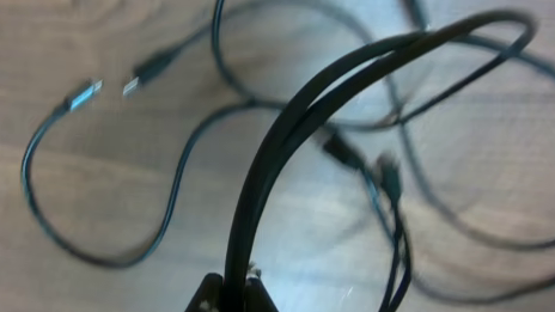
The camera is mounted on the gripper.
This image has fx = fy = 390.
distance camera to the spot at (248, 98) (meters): 0.280
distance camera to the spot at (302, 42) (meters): 0.271
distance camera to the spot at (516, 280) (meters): 0.318
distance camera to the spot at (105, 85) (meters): 0.276
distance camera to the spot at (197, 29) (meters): 0.267
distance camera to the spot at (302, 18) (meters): 0.266
